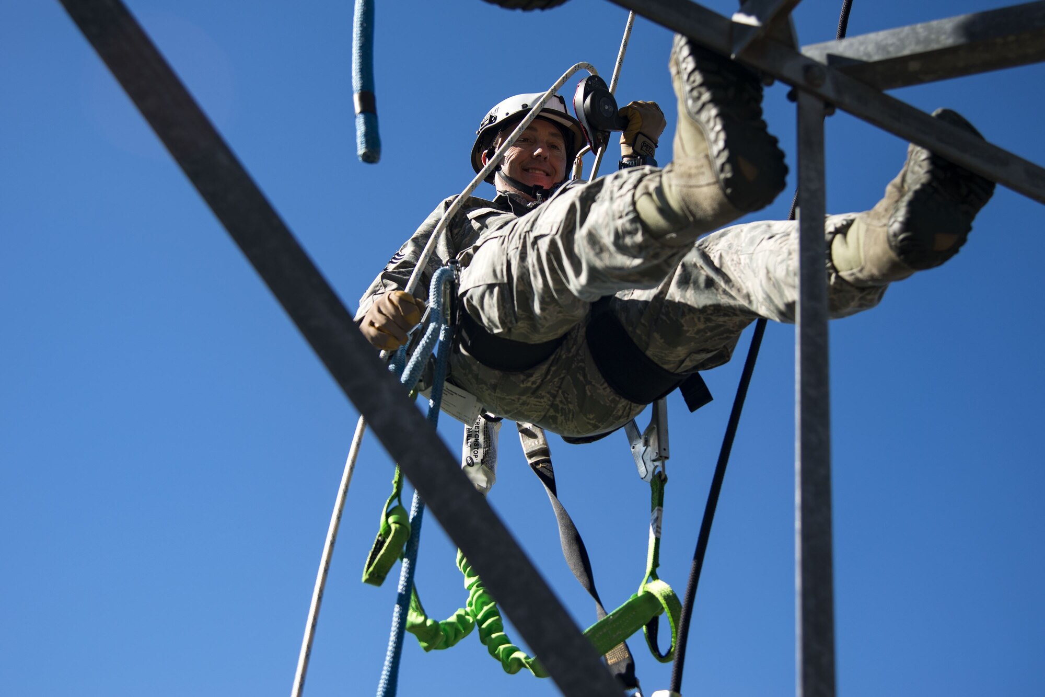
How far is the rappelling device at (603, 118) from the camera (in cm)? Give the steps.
Edges: (577, 86), (607, 141)
Real size ≈ 22.2 cm
Apparent size = √((607 − 577)² + (141 − 86)²) = 63 px
Focal length ≈ 1120 px
Depth = focal length × real size ÷ apparent size = 1120 × 22.2 ÷ 63 = 394.7 cm
